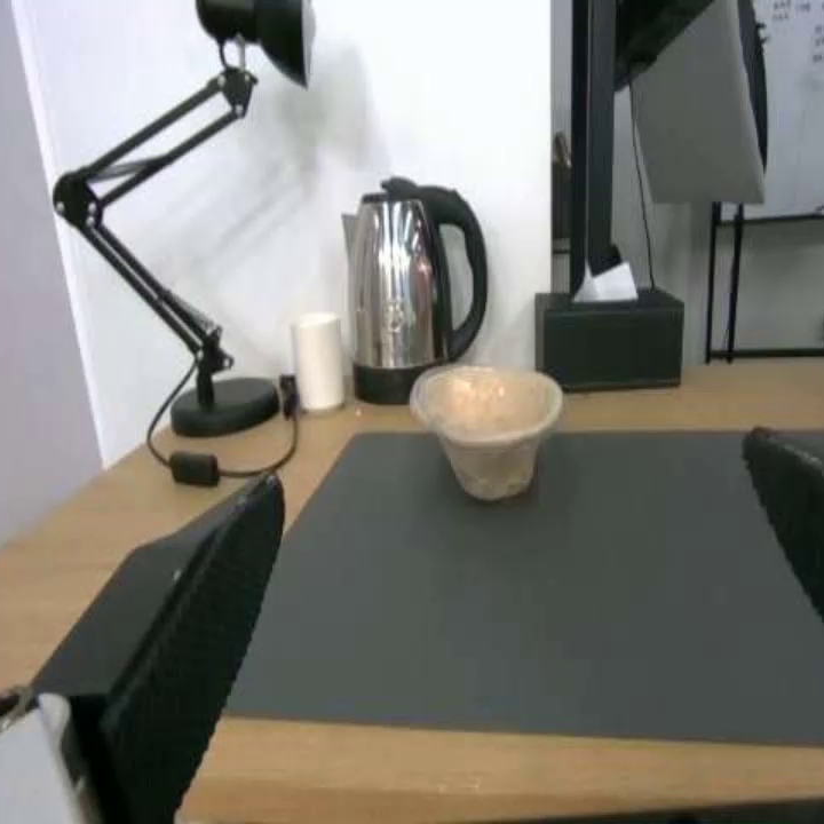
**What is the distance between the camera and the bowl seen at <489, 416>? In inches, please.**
I'd say 24.1 inches.

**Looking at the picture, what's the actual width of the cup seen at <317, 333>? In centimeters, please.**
Looks like 6.5 centimeters.

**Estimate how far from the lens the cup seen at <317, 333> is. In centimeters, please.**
About 74.0 centimeters.

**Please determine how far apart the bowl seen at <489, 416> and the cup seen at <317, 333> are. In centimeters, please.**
Around 26.9 centimeters.

